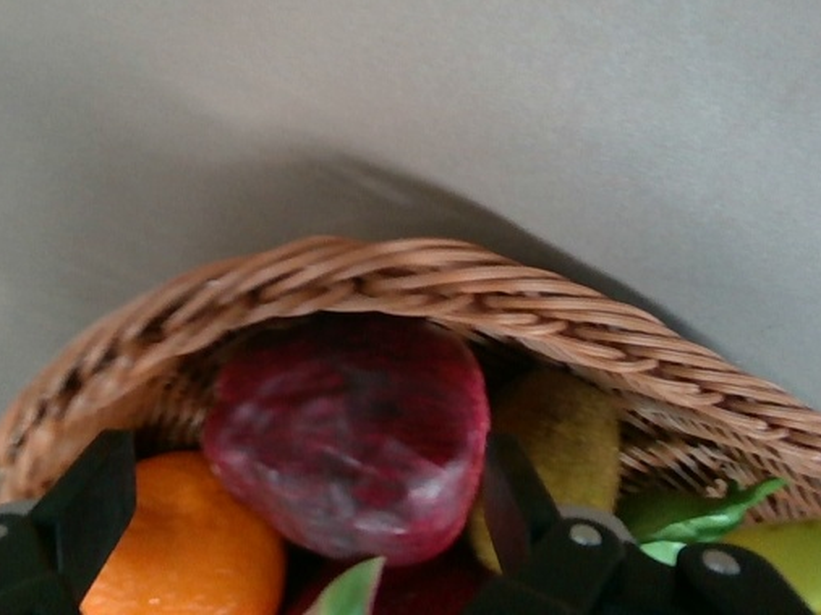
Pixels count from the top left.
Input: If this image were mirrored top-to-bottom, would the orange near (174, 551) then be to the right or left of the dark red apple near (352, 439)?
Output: left
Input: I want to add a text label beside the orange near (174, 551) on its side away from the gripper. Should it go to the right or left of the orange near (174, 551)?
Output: left
